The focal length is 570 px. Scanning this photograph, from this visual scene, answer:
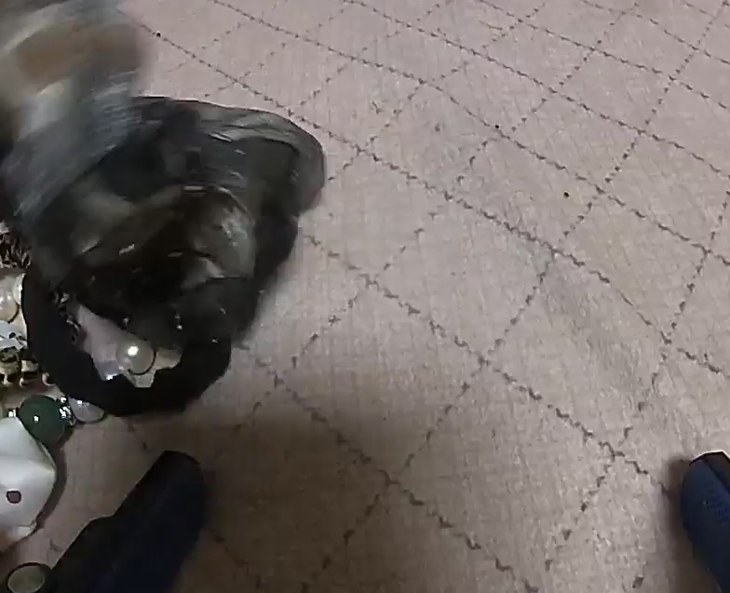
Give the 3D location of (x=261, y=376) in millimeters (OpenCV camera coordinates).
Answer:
(-24, 18, 128)

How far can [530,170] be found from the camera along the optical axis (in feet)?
0.514

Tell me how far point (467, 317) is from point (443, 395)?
0.021 metres

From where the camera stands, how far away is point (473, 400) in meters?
0.118

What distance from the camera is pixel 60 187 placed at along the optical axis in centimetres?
8.6

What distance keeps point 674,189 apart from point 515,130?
0.052 m

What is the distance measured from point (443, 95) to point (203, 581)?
0.159 m

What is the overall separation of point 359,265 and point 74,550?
0.313ft

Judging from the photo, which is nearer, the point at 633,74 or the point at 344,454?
the point at 344,454

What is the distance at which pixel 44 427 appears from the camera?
4.49 inches

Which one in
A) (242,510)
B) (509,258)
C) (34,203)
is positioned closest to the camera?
(34,203)

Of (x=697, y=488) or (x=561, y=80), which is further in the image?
(x=561, y=80)

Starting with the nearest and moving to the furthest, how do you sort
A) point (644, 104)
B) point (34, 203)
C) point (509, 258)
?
1. point (34, 203)
2. point (509, 258)
3. point (644, 104)

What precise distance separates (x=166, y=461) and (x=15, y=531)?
0.050 m

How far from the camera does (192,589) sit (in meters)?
0.099

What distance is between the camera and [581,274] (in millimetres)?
133

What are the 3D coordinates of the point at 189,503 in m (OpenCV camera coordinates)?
(-0.034, 0.039, 0.100)

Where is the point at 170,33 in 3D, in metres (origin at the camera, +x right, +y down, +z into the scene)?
(-0.094, -0.121, 0.237)

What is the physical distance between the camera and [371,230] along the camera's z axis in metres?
0.151

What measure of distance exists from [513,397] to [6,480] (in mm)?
112

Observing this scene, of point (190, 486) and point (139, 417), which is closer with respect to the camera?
point (190, 486)

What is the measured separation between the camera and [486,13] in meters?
0.213

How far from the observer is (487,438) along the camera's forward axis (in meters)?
0.112
